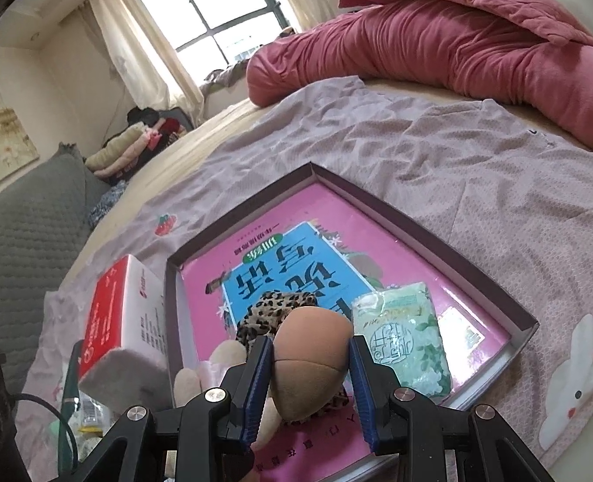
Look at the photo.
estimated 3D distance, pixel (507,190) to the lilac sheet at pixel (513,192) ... 6 mm.
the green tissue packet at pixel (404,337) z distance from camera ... 131 mm.
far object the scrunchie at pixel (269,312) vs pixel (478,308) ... The scrunchie at pixel (269,312).
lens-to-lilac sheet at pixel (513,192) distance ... 192 mm.
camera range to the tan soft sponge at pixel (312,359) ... 104 mm.
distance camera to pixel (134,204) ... 860 mm.
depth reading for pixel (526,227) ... 167 mm.
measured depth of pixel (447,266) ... 171 mm.
